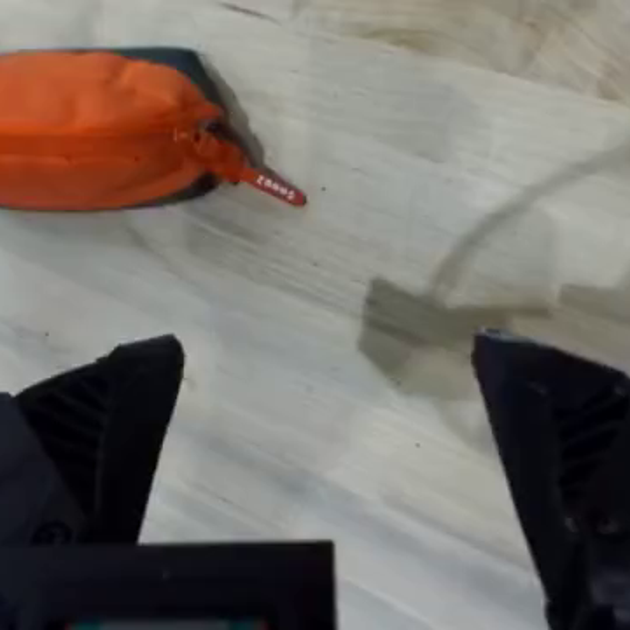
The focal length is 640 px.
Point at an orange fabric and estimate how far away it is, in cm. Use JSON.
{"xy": [49, 130], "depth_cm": 28.3}
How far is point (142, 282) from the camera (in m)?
0.388
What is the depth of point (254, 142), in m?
0.344
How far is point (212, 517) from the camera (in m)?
0.396
